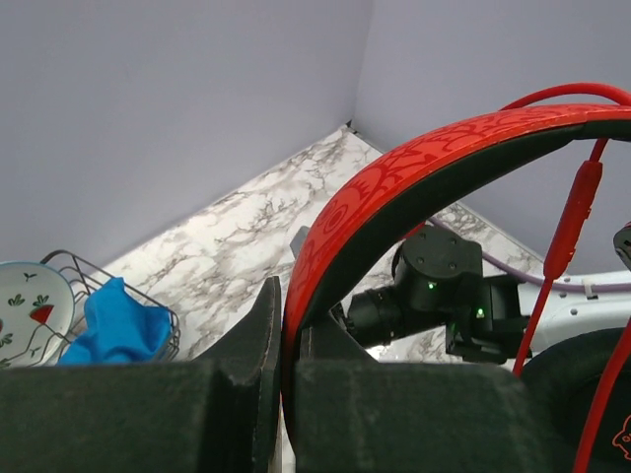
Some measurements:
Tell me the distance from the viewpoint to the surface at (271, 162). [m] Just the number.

0.892

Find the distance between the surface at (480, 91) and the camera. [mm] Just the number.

750

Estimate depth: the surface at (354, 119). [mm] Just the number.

1034

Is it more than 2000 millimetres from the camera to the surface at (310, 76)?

no

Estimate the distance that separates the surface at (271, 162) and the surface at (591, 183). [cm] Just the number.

81.2

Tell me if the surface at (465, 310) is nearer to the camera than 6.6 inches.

no

